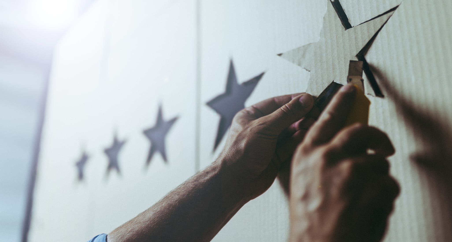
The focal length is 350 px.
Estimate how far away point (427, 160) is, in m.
0.540
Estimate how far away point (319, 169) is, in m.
0.440
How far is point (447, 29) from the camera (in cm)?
54.4
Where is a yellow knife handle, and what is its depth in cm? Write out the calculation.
Pixel: (359, 109)
Edge pixels: (356, 122), (362, 90)
Size in the image = √((362 − 356)² + (122 − 90)²) = 33 px
True size ≈ 4.5 cm
Depth = focal length × true size ÷ size in the image = 350 × 4.5 ÷ 33 = 47.7 cm
